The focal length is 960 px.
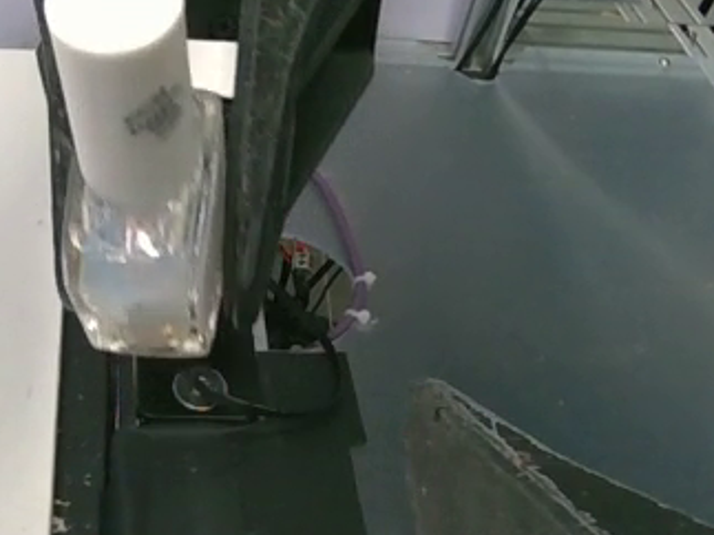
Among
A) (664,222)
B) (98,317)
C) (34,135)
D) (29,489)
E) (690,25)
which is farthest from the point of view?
(690,25)

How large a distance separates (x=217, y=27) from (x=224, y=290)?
2.81 inches

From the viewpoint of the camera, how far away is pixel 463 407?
5.04 inches

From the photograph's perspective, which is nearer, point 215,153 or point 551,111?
point 215,153

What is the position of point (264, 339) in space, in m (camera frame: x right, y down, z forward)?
(-0.057, 0.043, 0.576)

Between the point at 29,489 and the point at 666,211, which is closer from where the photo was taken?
the point at 29,489

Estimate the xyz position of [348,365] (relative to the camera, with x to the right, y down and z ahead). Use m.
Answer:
(-0.007, 0.058, 0.573)

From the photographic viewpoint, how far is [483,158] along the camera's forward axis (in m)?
0.751

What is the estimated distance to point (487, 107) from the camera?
800 millimetres

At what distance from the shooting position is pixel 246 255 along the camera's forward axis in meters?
0.157

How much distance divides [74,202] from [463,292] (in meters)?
0.527

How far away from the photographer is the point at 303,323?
586mm

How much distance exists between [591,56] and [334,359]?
449mm

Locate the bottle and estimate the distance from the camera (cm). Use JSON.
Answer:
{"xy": [144, 200], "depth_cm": 12.3}

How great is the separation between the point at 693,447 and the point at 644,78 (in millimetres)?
392

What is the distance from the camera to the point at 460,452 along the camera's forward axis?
0.392 feet

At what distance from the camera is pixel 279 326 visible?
58.4 centimetres

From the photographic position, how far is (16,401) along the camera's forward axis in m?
0.505
